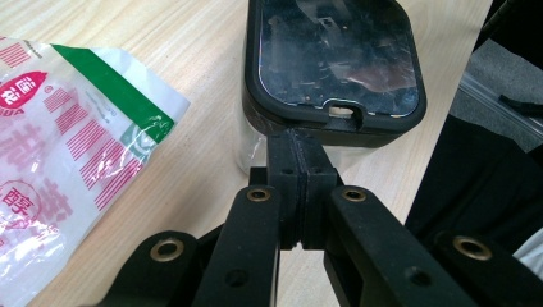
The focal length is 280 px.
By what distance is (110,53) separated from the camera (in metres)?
0.136

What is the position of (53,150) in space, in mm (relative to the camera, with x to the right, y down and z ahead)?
(-91, -1, 115)

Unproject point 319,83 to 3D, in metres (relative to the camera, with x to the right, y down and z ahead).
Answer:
(0.018, -0.026, 0.103)

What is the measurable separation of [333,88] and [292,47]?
2.3 cm

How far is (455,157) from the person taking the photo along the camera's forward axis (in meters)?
0.318

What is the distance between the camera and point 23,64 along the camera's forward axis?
0.133 meters

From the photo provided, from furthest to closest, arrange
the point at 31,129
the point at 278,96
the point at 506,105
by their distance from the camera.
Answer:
1. the point at 506,105
2. the point at 31,129
3. the point at 278,96

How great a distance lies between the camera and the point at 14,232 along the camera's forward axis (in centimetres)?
11.1

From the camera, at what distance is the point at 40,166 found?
0.375 ft

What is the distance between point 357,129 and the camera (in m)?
0.102

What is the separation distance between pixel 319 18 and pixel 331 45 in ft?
0.046

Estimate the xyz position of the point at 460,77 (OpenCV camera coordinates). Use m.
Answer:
(0.171, -0.068, 0.247)

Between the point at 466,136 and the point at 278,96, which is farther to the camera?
the point at 466,136

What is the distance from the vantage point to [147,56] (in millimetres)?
193

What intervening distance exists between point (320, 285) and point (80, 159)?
0.141m

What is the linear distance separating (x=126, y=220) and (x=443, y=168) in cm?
31.8

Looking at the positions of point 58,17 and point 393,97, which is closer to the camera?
point 393,97

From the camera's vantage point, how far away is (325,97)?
3.96 inches

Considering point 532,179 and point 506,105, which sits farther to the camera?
point 506,105

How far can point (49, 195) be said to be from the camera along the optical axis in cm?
11.3

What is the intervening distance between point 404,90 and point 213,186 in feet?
0.382

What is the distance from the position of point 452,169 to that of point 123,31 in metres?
0.348

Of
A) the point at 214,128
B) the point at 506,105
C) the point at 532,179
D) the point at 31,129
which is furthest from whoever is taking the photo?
the point at 506,105
